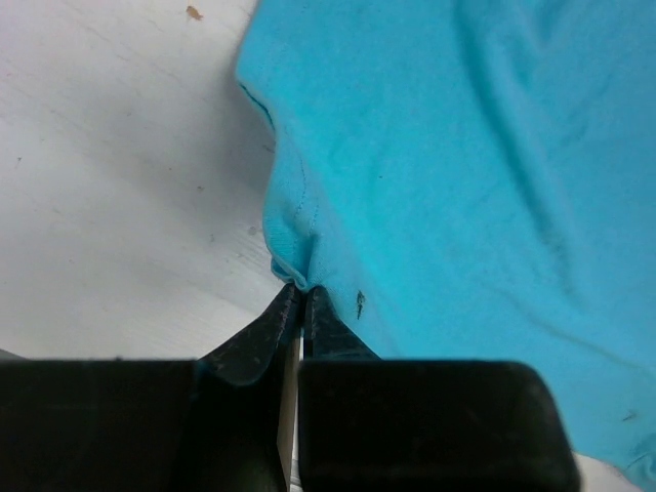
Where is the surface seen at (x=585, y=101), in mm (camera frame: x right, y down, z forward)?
(144, -80, 216)

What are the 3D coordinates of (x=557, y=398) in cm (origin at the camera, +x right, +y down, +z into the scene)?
(17.7, 11.1, 29.7)

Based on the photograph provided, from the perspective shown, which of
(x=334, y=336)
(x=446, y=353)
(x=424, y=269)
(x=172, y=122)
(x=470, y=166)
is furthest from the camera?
(x=446, y=353)

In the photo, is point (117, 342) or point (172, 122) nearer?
point (172, 122)

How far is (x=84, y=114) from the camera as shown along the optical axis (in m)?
0.186

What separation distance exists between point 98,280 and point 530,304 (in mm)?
261

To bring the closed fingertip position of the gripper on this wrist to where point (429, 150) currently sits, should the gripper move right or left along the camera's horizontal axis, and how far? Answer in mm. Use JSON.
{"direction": "right", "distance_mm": 64}

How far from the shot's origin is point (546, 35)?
19.9 centimetres

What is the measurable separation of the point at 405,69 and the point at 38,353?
0.252m

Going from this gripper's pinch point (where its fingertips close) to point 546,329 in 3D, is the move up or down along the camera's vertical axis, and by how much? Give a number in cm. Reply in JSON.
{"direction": "down", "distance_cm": 3.7}

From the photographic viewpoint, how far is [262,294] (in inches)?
9.17

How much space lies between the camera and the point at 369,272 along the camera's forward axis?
0.767ft

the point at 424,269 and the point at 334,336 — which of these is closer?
the point at 334,336

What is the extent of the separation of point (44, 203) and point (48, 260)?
3.1 centimetres

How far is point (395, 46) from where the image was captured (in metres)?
0.192

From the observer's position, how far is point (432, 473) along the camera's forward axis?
1.15 inches

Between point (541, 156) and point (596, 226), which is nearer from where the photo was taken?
point (541, 156)

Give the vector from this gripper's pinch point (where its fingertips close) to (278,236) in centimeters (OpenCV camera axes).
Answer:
(-1.3, -2.3, 2.8)

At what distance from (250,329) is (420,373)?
7.1 centimetres

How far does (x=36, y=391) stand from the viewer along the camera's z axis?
0.109 ft

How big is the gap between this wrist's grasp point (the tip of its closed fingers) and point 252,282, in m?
0.087

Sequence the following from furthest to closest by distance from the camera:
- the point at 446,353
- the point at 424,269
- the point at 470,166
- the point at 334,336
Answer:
the point at 446,353 → the point at 424,269 → the point at 470,166 → the point at 334,336

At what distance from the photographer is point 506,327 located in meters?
0.267

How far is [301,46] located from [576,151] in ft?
0.536

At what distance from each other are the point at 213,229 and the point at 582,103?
21.1 cm

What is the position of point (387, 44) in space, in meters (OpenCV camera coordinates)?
(0.032, -0.098, 0.191)

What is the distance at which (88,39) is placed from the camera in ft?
0.576
